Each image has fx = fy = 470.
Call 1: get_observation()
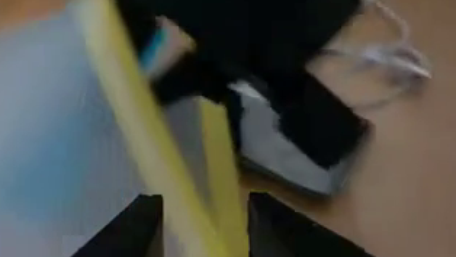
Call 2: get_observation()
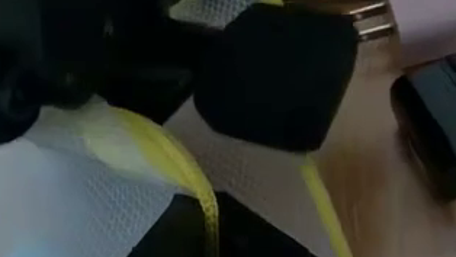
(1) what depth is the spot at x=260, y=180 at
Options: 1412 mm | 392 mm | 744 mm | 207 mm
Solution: 207 mm
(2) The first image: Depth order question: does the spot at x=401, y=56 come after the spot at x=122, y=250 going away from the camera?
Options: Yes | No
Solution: Yes
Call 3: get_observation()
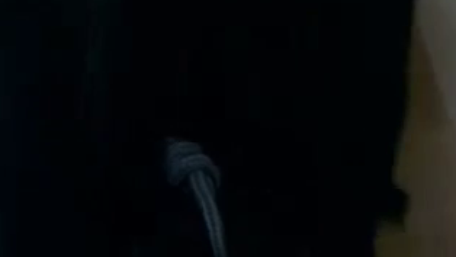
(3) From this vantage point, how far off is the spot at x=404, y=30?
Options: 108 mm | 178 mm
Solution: 178 mm
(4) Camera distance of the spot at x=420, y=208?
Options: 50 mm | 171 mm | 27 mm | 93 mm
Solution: 171 mm
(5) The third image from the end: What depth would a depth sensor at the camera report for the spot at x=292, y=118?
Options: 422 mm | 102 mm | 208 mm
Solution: 208 mm
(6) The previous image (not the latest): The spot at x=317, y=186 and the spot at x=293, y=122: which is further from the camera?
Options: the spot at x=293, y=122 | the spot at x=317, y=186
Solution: the spot at x=317, y=186
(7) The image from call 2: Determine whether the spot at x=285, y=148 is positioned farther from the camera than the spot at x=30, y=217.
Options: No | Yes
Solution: No
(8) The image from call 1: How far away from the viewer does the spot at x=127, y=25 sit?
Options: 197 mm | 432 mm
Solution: 197 mm
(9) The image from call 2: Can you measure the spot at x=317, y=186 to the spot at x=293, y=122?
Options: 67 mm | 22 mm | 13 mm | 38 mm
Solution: 67 mm
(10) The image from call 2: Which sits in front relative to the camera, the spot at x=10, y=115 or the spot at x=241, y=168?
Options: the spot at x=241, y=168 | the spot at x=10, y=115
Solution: the spot at x=10, y=115
